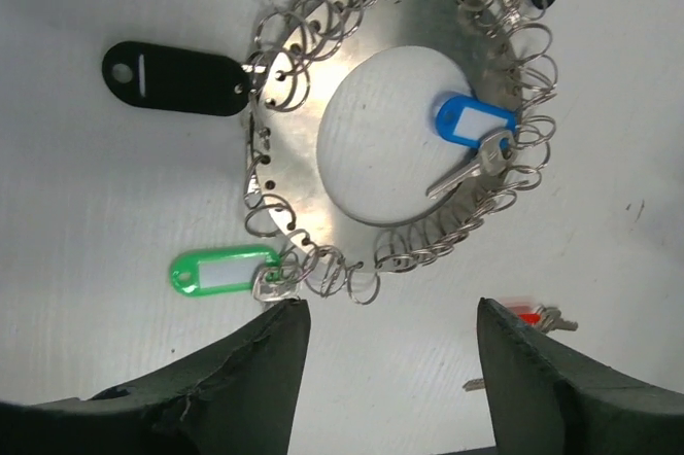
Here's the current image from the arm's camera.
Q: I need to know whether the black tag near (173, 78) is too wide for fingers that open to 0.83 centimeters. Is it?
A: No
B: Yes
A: B: Yes
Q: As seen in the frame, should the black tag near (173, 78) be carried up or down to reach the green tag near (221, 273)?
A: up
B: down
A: B: down
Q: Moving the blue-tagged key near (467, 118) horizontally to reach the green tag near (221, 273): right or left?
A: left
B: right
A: A: left
